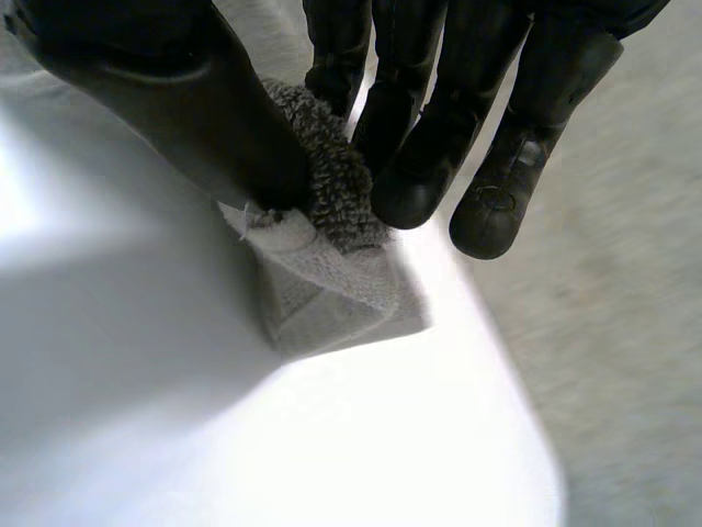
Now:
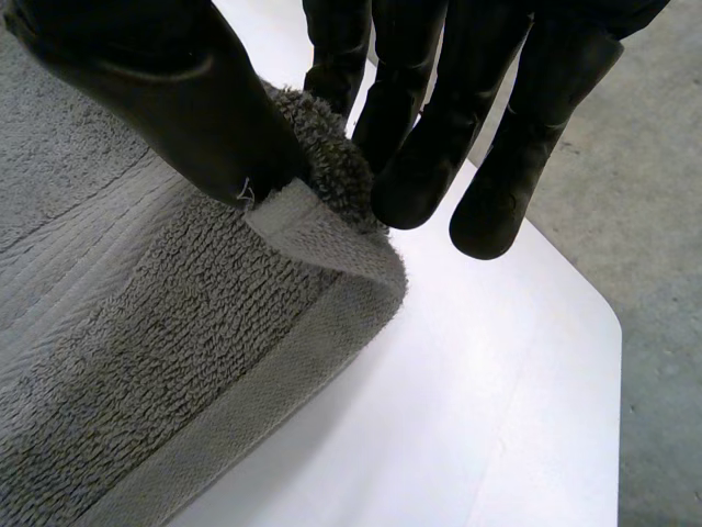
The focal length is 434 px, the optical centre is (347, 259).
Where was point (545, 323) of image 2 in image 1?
[504, 489]
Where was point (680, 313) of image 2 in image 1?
[622, 496]
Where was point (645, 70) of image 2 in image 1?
[662, 253]
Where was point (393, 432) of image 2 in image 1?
out of view
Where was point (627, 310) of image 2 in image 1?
[572, 475]
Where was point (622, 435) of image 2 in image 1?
out of view
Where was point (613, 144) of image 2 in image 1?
[610, 310]
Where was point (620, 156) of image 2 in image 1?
[613, 324]
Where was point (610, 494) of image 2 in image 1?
out of view
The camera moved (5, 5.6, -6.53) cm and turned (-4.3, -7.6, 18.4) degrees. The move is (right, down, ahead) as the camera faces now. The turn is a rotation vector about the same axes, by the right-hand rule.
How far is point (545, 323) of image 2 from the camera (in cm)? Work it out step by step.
Match in image 1: (504, 489)
Lens distortion: small
Without the rotation = (504, 489) rotated by (4.3, 7.6, -18.4) degrees = (629, 392)
Shift in x = 629 − 545 = 84 px
Pixels from centre = 629 − 347 = 282 px
Depth = (focal length × move right − pixels from centre × move ahead) ÷ shift = (434 × 5 − 282 × (-6.53)) ÷ 84 = (2170 − (-1841.46)) ÷ 84 = 4011.46 ÷ 84 = 47.8 cm
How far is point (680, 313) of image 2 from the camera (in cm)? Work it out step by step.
Match in image 1: (622, 496)
Lens distortion: small
Without the rotation = (622, 496) rotated by (4.3, 7.6, -18.4) degrees = (763, 365)
Shift in x = 763 − 680 = 83 px
Pixels from centre = 763 − 347 = 416 px
Depth = (focal length × move right − pixels from centre × move ahead) ÷ shift = (434 × 5 − 416 × (-6.53)) ÷ 83 = (2170 − (-2716.48)) ÷ 83 = 4886.48 ÷ 83 = 58.9 cm
